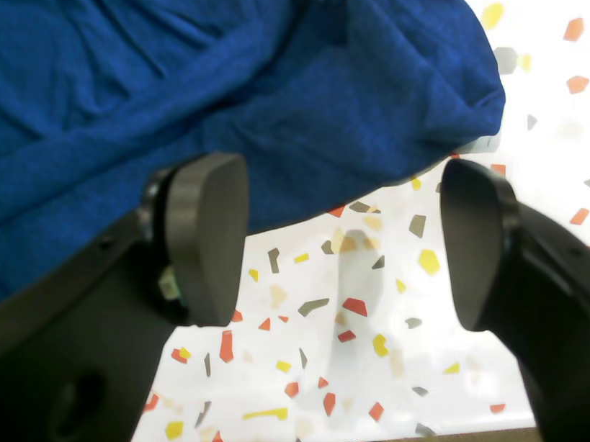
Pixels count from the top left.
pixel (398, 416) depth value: 0.21 m.
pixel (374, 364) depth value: 0.22 m.
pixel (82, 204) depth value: 0.27 m.
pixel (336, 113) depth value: 0.21 m.
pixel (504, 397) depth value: 0.19 m.
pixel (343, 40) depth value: 0.20 m.
